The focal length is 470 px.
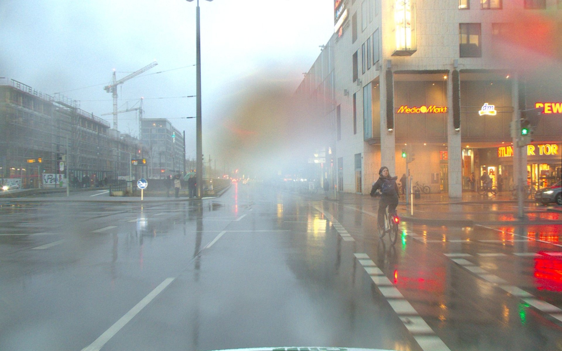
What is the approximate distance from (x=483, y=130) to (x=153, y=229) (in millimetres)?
27582

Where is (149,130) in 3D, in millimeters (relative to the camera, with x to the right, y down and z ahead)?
(-8416, -2468, 29299)

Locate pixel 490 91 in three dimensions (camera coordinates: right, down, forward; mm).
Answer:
(17152, -6486, 39663)

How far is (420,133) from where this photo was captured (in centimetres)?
3937

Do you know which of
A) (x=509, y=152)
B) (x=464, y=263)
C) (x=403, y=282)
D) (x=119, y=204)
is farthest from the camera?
(x=509, y=152)

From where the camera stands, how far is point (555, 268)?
783 centimetres

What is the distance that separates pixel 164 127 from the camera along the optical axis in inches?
1164

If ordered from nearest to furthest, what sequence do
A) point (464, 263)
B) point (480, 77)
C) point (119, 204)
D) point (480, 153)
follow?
1. point (464, 263)
2. point (119, 204)
3. point (480, 77)
4. point (480, 153)

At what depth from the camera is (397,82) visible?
3947 centimetres

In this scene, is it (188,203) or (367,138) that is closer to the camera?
(188,203)

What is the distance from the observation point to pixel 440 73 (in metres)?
37.0

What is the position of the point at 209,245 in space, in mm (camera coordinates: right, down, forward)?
(-1640, 1489, 10174)

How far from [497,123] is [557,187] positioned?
15537 millimetres

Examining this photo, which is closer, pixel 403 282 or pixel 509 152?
pixel 403 282

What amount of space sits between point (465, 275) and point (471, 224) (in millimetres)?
8023

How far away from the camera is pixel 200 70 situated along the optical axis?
35.9 meters

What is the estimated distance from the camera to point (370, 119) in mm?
39758

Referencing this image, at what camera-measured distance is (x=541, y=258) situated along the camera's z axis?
8.65 metres

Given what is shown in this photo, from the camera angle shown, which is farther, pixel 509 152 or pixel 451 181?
pixel 509 152

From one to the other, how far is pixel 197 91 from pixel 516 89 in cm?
2438

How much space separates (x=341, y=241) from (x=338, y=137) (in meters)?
9.80

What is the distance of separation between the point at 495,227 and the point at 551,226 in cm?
164

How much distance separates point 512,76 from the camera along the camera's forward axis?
120ft
